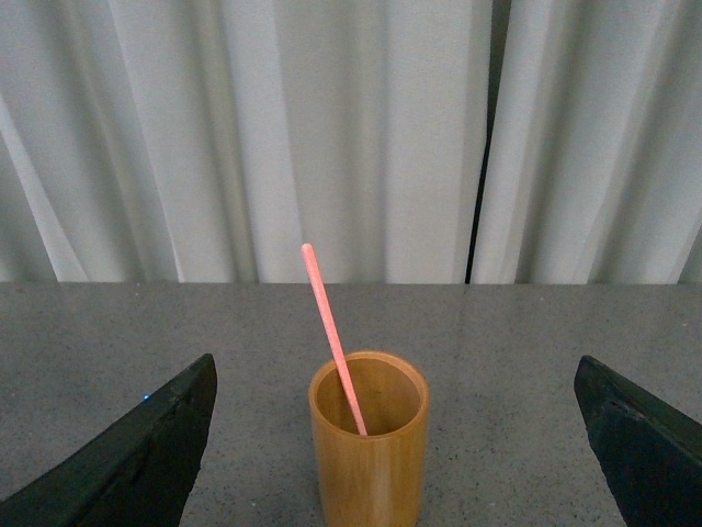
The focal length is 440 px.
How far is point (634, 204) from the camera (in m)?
0.634
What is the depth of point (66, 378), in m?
0.502
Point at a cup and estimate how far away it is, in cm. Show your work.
Pixel: (371, 472)
Edges: (314, 438), (425, 438)
Span in pixels = 425 - 314 = 111 px
Actual span ~ 7.3 cm
Depth = focal length * actual span / span in pixels = 440 * 7.3 / 111 = 28.9 cm
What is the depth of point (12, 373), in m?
0.512
